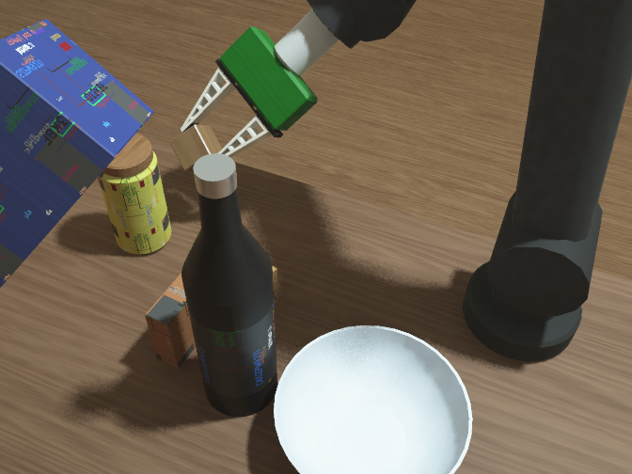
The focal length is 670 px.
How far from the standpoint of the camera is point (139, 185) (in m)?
0.73

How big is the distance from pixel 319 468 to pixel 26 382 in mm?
319

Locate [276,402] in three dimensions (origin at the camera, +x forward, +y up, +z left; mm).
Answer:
(613, -153, 36)

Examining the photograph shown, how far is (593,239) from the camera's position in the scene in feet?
2.12

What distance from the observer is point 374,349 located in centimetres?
68.5

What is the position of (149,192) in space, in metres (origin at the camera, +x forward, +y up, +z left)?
(0.749, 0.050, 0.187)

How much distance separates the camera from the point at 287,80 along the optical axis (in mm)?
722

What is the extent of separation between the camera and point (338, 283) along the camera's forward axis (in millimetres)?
792

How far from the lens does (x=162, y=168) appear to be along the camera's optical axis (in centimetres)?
92.3

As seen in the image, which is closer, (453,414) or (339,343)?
(453,414)

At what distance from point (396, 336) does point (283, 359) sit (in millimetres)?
130

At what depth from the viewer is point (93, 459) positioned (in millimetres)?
641

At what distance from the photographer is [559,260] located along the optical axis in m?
0.61

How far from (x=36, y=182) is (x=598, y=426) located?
23.05 inches

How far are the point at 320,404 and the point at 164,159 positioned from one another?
1.449ft

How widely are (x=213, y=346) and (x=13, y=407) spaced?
246 millimetres

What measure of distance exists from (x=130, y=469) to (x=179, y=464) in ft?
0.15

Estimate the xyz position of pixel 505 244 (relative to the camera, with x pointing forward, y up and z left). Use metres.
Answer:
(0.640, -0.007, -0.183)

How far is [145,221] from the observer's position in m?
0.77
